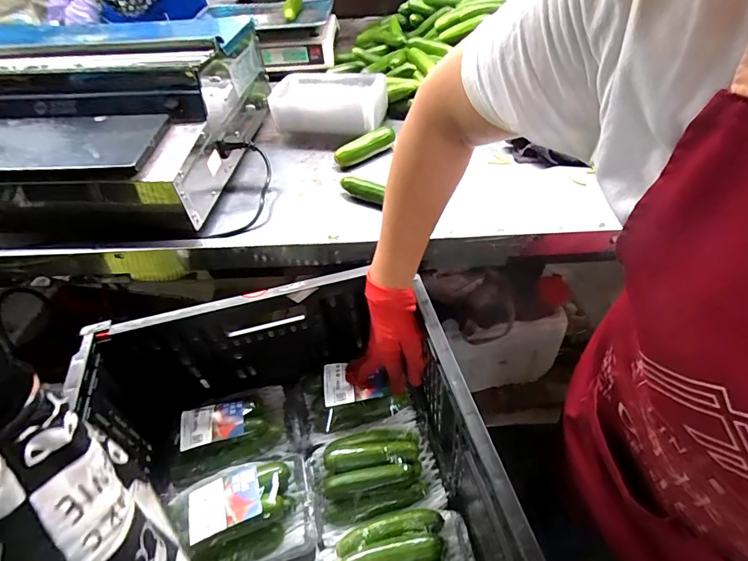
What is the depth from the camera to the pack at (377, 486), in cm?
51.9
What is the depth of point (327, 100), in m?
0.717
